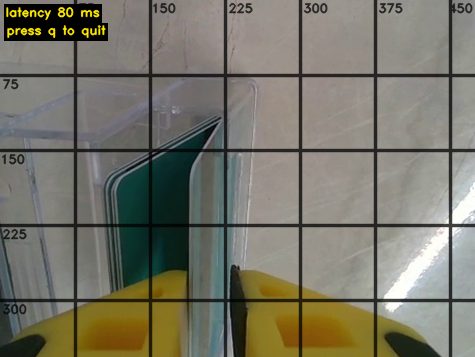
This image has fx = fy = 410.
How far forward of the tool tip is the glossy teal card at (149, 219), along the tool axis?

About 5 millimetres.

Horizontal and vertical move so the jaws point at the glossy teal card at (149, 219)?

14 millimetres left / 16 millimetres up.

